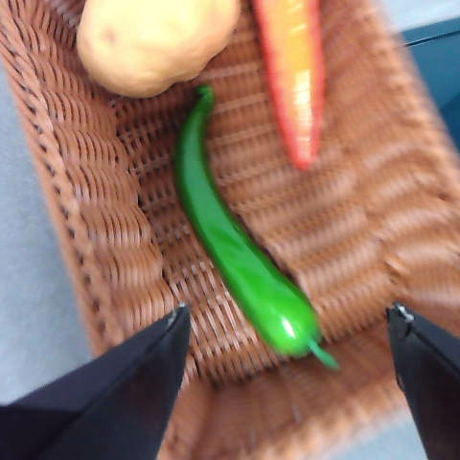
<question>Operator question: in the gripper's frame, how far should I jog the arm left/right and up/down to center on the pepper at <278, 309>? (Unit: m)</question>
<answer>0.006 to the left, 0.044 down</answer>
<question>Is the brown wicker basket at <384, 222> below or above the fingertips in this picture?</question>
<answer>above</answer>
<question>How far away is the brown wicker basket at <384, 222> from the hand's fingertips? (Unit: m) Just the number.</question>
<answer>0.150</answer>
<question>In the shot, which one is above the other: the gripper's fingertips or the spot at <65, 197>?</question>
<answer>the spot at <65, 197></answer>
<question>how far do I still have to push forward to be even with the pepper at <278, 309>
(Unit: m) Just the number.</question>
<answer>0.079</answer>
